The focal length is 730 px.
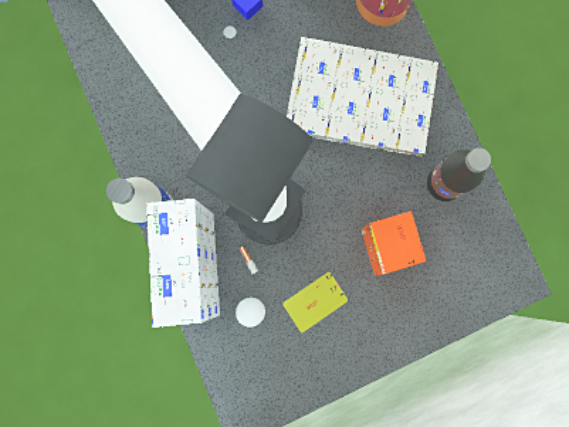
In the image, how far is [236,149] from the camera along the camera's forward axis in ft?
1.994

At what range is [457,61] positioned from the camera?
1.991 meters

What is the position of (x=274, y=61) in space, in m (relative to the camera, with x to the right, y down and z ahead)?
(-0.016, -0.243, 1.178)

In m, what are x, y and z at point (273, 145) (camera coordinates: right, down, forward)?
(-0.009, -0.056, 0.611)

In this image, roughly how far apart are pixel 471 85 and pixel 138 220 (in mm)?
1253

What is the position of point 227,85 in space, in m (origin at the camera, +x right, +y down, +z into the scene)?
(-0.051, -0.115, 0.668)

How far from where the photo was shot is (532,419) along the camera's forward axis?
78.4cm

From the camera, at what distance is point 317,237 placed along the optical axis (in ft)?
3.774

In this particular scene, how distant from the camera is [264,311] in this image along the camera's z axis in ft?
3.660

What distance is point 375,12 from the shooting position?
1128mm

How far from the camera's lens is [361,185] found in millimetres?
1156

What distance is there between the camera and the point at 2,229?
1974 mm

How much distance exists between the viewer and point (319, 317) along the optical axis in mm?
1138
